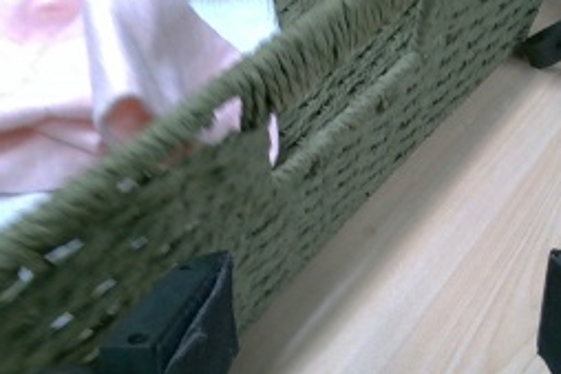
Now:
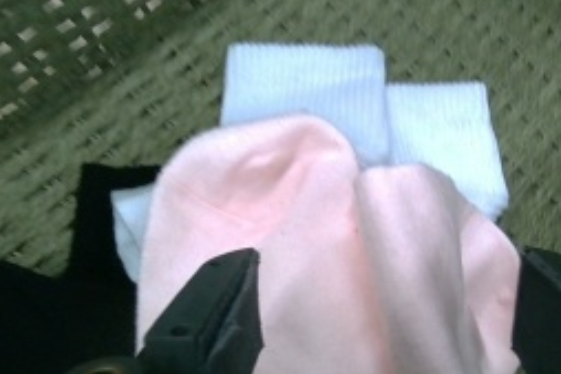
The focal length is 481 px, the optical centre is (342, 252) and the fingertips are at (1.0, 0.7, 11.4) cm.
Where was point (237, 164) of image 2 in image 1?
[27, 4]
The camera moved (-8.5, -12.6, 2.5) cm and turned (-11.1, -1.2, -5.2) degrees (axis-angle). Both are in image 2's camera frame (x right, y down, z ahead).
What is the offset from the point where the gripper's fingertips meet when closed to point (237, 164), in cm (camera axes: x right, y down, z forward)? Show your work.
In image 1: (27, 4)
Lens distortion: small
Without the rotation = (27, 4) rotated by (11.1, 1.2, 5.2) degrees = (30, -157)
Disparity in y = -157 - 164 = -321 px
Pixels from centre = -157 - 252 = -409 px
Depth = (focal length * move down - pixels from centre * move ahead) / disparity = (481 * (-12.6) - (-409) * 2.5) / (-321) = (-6060.6 - (-1022.5)) / (-321) = -5038.1 / (-321) = 15.7 cm
Right of the camera = (x - centre x) * depth / focal length = (237 - 342) * 15.7 / 481 = -3.4 cm
Down from the camera = (y - centre y) * depth / focal length = (164 - 252) * 15.7 / 481 = -2.9 cm
From the fingertips = (right, down, depth) - fingertips = (-3.4, -2.9, 15.7) - (1.0, 0.7, 11.4) = (-4.4, -3.6, 4.3) cm
Between the fingers? no
